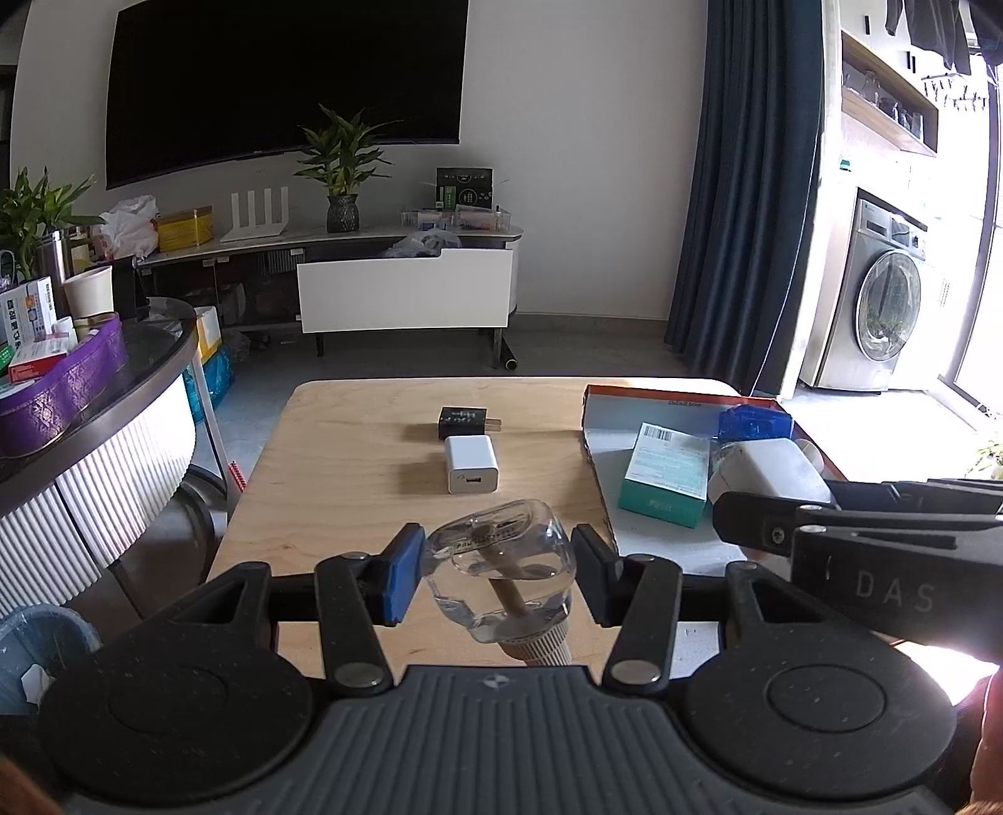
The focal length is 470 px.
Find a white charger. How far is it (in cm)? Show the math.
Pixel: (471, 465)
Edge pixels: (446, 465), (496, 462)
Apparent span = √((496 - 446)² + (465 - 462)²) = 50 px
Actual span ≈ 4.0 cm
Depth = focal length · actual span / apparent span = 470 · 4.0 / 50 = 37.6 cm
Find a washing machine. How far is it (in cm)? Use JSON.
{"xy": [869, 306], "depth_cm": 138.4}
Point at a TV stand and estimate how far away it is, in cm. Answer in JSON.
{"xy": [336, 281], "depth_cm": 116.8}
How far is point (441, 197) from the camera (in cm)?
144.3
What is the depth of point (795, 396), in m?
1.537
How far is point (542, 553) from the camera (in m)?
0.129
